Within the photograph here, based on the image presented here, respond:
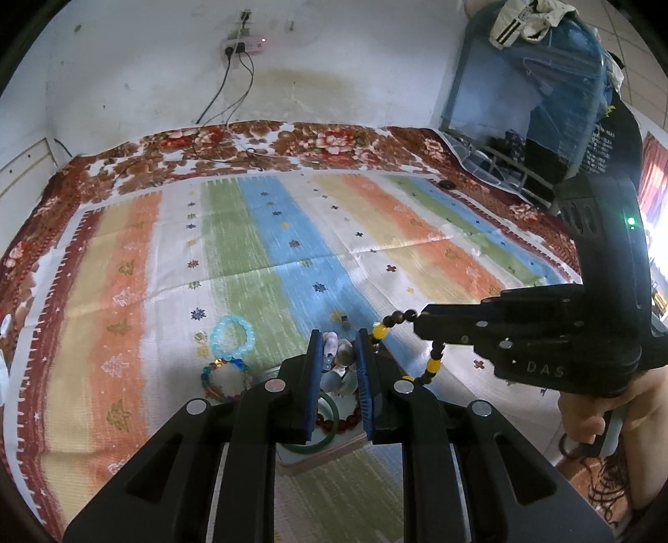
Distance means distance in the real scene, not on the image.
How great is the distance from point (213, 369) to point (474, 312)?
0.28m

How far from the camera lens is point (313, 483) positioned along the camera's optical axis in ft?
0.62

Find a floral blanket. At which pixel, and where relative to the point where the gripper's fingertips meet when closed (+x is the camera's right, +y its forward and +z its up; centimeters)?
(251,142), offset (-34.9, 75.3, 56.6)

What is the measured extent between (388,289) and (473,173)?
3.704 feet

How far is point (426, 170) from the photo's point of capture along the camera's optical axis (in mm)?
1078

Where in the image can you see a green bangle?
(330,414)

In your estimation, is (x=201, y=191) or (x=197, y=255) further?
(x=201, y=191)

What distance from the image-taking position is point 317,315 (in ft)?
1.20

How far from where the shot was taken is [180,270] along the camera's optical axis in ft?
1.23

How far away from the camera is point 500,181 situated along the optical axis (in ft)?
3.59

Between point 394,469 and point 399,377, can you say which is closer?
point 399,377

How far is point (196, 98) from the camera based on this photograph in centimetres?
76.9

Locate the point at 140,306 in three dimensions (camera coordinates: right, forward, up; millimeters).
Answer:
(-302, 302, -47)

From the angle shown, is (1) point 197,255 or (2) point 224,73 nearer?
(1) point 197,255

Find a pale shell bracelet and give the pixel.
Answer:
(339, 350)

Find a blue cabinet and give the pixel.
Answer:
(522, 84)

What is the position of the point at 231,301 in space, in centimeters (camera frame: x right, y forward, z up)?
(-15.7, 35.4, -3.8)

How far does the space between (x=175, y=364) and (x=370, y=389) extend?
28.6cm

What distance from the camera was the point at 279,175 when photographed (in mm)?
735

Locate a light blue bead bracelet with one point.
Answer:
[232, 338]

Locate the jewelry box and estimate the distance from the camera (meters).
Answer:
(322,453), 0.217 meters

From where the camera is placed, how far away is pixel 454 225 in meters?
0.66

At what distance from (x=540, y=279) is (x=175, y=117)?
1440 mm
